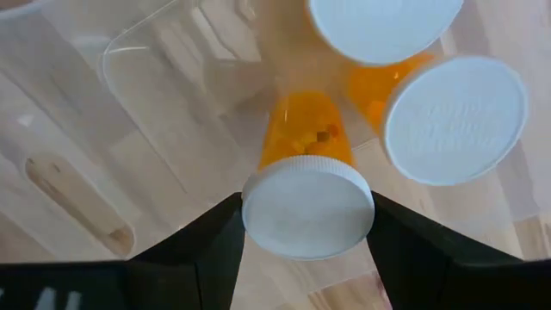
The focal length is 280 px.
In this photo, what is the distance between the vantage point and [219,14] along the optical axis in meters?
0.144

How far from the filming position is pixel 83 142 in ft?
0.566

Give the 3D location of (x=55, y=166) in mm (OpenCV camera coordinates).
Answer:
(-147, 8, 179)

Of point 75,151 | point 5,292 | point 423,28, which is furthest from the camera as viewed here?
point 75,151

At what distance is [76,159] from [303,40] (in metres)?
0.160

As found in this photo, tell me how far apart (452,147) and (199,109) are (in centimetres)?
13.0

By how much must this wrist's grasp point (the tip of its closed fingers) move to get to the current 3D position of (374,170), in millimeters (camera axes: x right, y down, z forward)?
(50, -7, 73)

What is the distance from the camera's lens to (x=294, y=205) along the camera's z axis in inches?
3.40

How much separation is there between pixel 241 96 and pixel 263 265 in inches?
5.16

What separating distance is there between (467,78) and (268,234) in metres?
0.082

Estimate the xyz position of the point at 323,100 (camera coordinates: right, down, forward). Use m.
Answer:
(0.023, -0.030, 0.156)

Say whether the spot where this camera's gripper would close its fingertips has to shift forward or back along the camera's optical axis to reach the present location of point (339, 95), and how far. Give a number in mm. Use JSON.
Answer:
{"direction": "forward", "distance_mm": 52}

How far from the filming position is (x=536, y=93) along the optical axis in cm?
16.2

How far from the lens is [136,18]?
0.144 meters

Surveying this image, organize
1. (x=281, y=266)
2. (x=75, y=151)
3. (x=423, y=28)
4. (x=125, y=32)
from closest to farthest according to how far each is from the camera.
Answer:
1. (x=423, y=28)
2. (x=125, y=32)
3. (x=75, y=151)
4. (x=281, y=266)

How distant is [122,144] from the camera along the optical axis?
17.3 cm

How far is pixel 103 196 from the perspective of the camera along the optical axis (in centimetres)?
18.9

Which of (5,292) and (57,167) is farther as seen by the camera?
(57,167)

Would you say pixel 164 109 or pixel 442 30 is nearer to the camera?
pixel 442 30

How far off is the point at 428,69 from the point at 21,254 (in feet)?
0.958

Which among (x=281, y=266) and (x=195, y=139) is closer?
(x=195, y=139)

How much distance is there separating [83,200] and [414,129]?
0.687 ft

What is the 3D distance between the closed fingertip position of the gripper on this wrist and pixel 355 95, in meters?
0.076

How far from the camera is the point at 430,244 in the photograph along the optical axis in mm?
64

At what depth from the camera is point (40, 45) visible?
14.9 centimetres

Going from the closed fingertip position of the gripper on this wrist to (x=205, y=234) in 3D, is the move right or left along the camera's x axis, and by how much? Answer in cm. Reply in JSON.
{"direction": "left", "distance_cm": 3.0}

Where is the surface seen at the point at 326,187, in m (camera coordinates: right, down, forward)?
(0.013, 0.010, 0.083)
